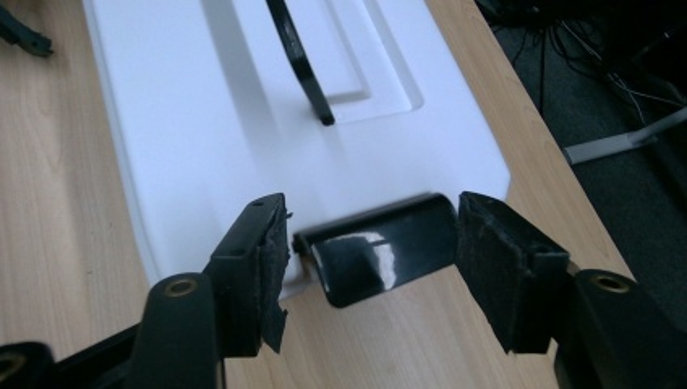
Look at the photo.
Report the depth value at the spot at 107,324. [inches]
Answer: 9.4 in
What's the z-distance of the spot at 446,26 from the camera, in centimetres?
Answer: 43.2 cm
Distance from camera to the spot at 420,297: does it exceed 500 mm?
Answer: no
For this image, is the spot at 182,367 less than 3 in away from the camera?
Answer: yes
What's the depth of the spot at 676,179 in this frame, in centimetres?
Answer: 141.0 cm
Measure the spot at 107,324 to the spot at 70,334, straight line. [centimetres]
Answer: 2.2 cm
